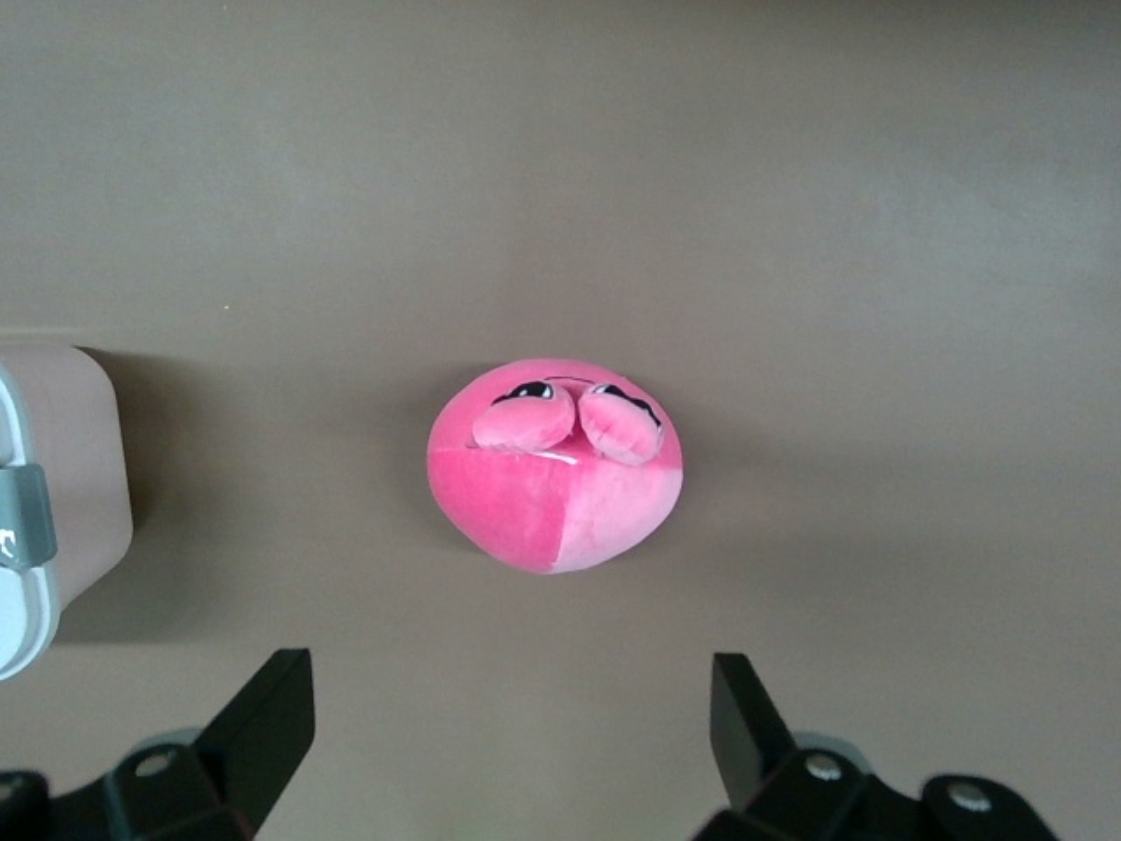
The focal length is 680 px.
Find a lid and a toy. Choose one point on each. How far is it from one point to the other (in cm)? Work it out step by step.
Lid: at (28, 596), depth ≈ 43.1 cm
Toy: at (554, 459), depth ≈ 42.5 cm
Gap in the image plane ≈ 34.9 cm
Depth gap = 43.1 - 42.5 = 0.6 cm
Distance = sqrt(gap in the image plane^2 + depth gap^2) = sqrt(34.9^2 + 0.6^2) = 34.9 cm
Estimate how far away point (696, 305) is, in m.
0.548
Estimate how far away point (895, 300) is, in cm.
55.1
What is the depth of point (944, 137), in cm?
52.6
